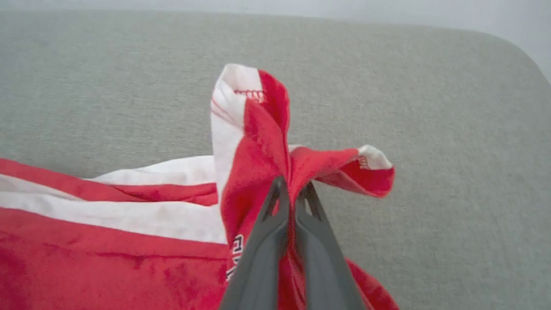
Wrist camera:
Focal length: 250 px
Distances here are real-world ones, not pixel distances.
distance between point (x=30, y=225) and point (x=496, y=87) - 44 cm
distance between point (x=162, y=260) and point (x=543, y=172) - 32 cm
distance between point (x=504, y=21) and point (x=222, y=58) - 51 cm
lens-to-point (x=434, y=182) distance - 20 cm
